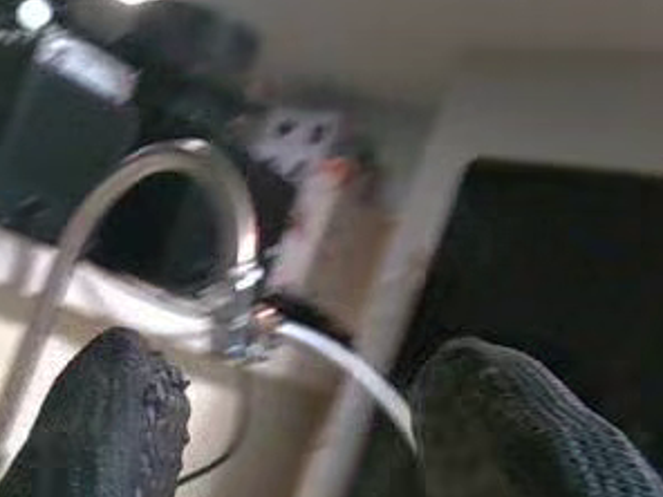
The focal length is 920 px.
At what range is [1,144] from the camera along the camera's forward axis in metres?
0.723

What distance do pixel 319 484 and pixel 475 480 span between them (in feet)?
2.466

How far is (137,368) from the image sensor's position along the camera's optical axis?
0.297 ft

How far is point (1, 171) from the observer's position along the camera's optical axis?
72.5 cm

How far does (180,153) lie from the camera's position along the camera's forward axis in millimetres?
567

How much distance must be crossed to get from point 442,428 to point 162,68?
31.60 inches

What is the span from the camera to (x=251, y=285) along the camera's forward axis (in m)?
0.508

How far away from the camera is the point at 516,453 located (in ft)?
0.260

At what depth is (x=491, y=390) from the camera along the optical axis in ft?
0.293

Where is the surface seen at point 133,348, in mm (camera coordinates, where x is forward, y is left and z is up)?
(94, 21, -11)

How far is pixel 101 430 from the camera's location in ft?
0.250

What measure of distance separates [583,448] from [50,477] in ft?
0.141

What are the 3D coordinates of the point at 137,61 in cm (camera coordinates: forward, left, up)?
(85.6, 18.4, 17.6)

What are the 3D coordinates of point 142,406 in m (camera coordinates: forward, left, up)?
(0.084, 0.018, -0.015)

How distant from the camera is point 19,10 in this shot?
0.833 metres

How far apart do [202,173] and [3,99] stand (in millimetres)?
276
